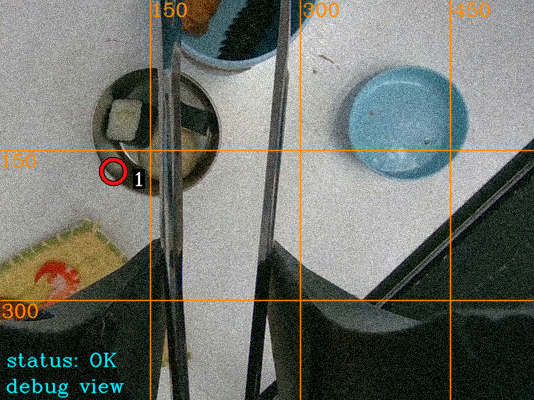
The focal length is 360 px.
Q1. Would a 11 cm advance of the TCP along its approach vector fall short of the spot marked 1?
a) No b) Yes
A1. b)

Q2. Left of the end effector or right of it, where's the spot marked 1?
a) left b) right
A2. a)

